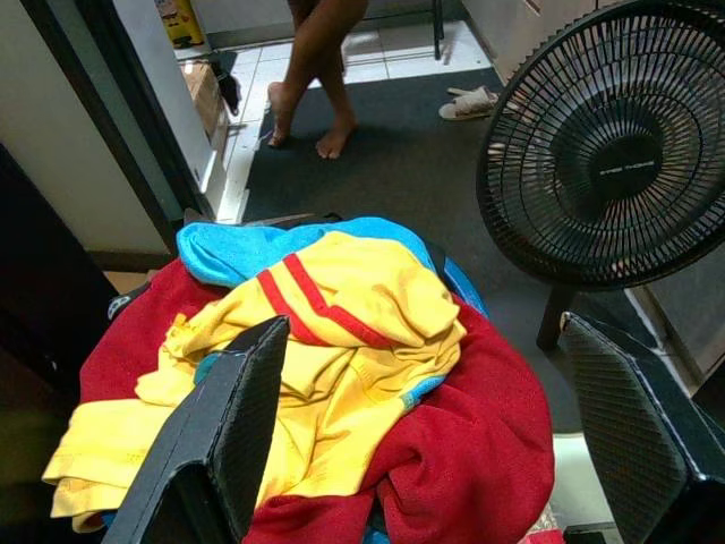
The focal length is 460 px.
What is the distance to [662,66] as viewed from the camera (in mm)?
487

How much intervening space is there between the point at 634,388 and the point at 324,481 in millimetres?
224

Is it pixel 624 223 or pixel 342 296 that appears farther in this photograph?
pixel 624 223

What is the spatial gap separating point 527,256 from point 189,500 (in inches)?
21.85

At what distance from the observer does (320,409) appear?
0.293m

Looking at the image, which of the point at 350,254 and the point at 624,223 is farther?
the point at 624,223

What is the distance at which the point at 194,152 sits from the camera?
1.148 metres

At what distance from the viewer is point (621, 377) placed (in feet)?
0.275

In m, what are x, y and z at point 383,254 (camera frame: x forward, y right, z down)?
(0.353, 0.012, -0.015)

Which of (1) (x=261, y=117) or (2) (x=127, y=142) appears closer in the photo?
(2) (x=127, y=142)

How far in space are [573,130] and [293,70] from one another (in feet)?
3.053

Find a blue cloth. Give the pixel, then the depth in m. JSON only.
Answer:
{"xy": [244, 243], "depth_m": 0.386}

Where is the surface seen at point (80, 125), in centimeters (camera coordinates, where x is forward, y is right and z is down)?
(84.7, -52.7, -27.6)

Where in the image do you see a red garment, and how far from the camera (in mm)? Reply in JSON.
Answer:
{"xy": [476, 455], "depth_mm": 259}

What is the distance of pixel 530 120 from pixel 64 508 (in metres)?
0.528

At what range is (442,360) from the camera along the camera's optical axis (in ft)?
1.084

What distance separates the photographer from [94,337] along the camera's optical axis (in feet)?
1.330

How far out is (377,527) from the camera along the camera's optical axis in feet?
0.854

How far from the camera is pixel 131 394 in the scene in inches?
12.95
